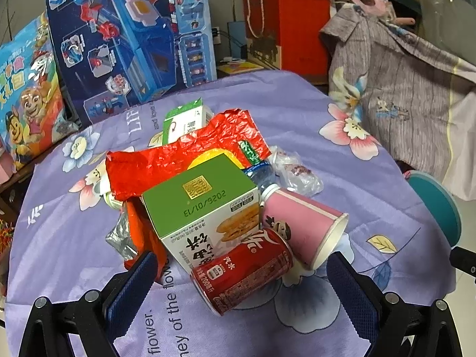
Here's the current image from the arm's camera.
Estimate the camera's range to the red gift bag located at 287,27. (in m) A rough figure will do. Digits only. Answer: 0.49
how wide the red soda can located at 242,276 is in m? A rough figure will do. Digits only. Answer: 0.04
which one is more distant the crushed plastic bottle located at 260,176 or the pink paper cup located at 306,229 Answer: crushed plastic bottle
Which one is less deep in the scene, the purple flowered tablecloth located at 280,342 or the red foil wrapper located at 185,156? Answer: purple flowered tablecloth
